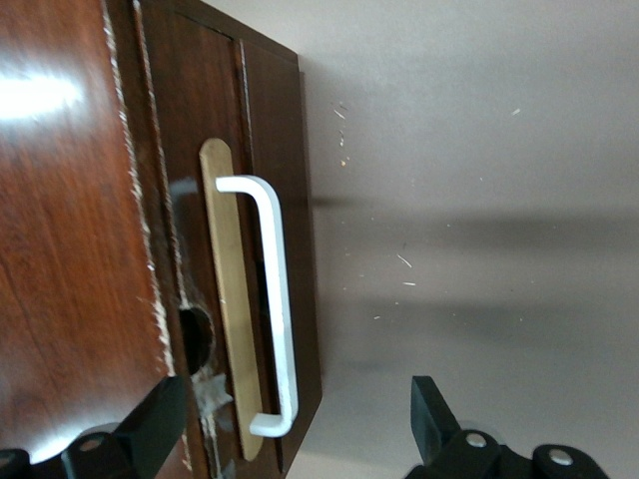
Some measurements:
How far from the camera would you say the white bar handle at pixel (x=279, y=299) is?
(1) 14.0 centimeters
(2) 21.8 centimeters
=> 2
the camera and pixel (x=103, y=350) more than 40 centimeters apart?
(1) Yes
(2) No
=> 2
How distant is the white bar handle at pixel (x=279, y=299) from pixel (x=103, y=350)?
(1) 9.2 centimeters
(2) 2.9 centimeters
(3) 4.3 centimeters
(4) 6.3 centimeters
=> 1
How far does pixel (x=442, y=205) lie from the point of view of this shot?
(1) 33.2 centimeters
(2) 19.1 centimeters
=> 1
